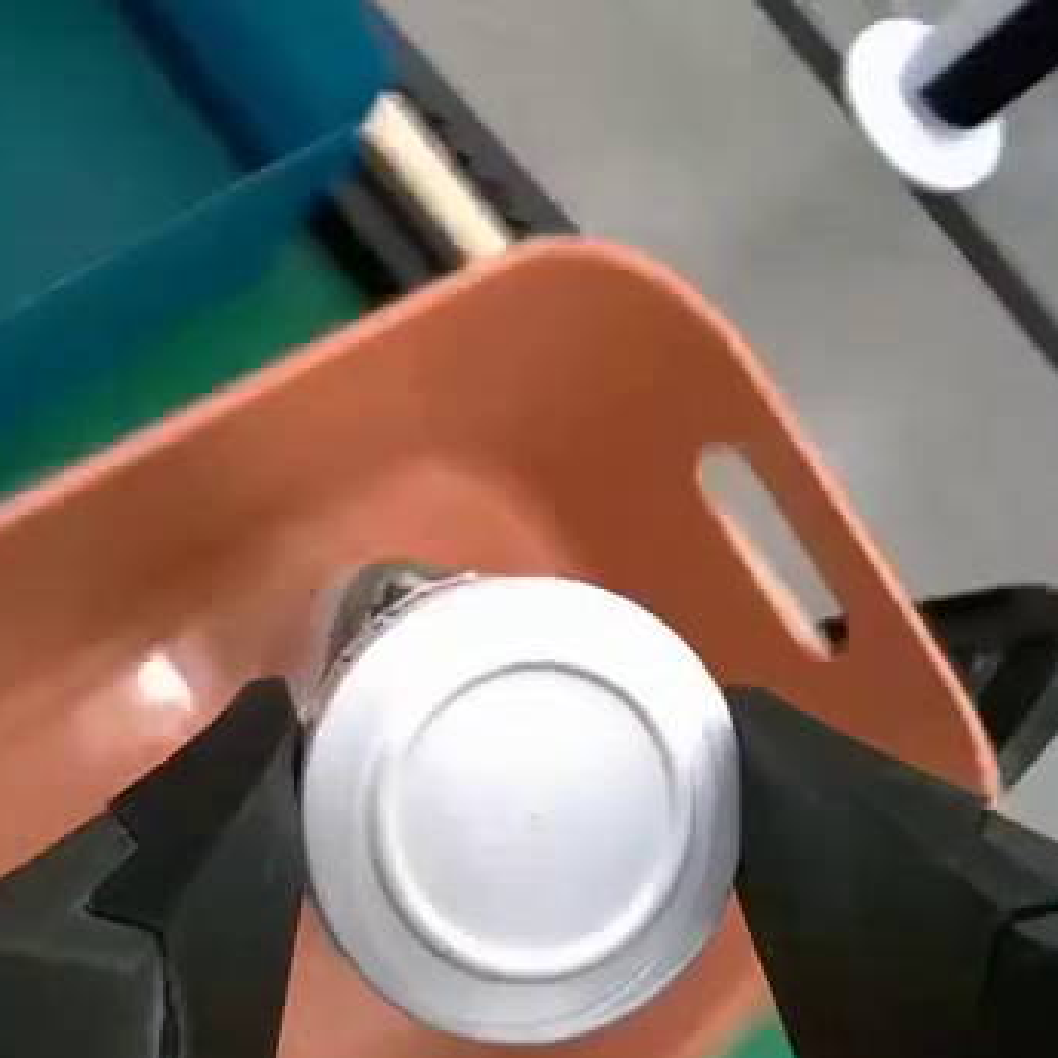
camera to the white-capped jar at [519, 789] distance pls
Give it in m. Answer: 0.092 metres.
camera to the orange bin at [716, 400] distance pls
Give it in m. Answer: 0.193 metres.
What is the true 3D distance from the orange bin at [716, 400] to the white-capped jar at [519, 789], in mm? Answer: It comes to 124 millimetres.
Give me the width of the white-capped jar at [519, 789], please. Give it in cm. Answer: Best guess: 4.1 centimetres.
